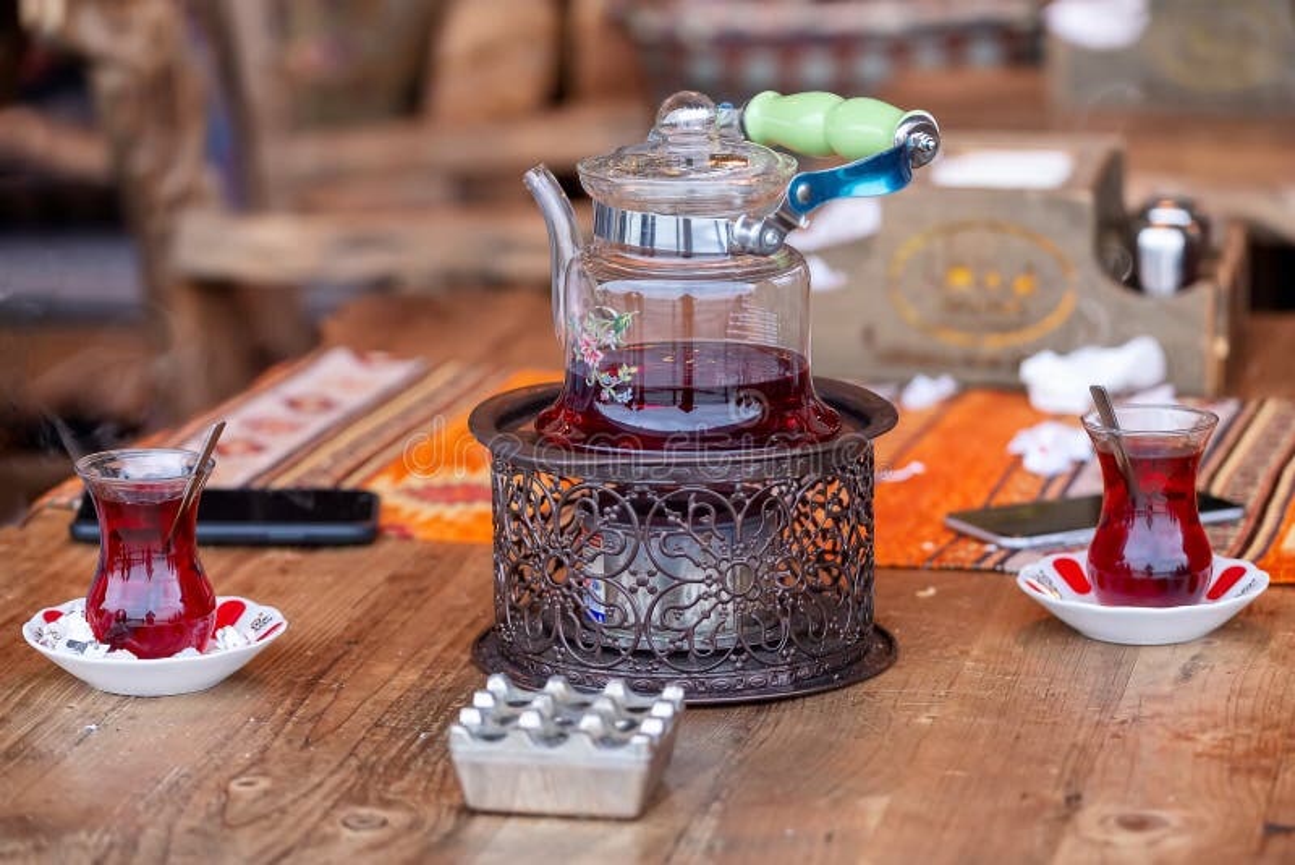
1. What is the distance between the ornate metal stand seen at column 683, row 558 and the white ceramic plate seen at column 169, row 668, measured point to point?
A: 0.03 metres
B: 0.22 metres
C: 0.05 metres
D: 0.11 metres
B: 0.22 metres
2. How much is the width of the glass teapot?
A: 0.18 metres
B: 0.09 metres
A: 0.18 metres
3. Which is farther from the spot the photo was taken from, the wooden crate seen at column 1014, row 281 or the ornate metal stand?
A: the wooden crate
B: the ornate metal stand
A: the wooden crate
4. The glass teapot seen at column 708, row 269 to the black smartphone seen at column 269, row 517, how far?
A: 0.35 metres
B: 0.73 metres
A: 0.35 metres
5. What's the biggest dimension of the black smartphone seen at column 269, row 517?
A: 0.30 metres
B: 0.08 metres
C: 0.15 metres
C: 0.15 metres
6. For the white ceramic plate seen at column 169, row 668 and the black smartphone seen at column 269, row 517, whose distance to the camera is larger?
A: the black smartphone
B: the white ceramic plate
A: the black smartphone
